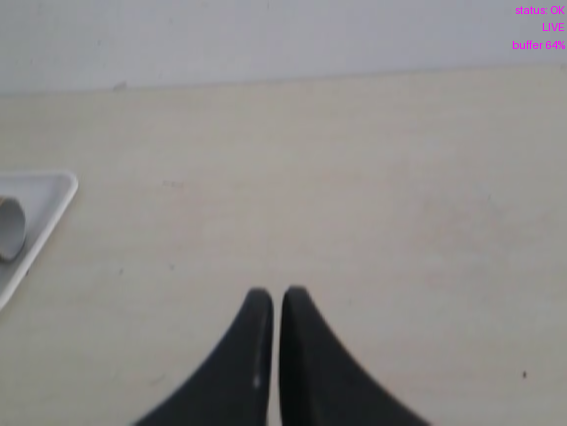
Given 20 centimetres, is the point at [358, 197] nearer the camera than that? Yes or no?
no
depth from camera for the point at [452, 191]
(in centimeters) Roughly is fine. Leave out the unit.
45
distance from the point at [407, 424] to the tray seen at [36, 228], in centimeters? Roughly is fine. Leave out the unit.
44
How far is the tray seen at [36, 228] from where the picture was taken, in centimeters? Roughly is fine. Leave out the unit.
44
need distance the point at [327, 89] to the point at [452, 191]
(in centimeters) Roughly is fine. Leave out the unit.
27
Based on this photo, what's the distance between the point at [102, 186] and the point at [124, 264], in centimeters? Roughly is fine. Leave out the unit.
13
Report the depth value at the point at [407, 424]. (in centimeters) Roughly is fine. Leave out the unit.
7
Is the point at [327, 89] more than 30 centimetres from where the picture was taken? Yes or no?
yes
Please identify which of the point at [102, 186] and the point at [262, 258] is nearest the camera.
point at [262, 258]
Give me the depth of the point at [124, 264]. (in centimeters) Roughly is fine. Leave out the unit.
40
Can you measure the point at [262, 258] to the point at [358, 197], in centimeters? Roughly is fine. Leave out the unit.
12
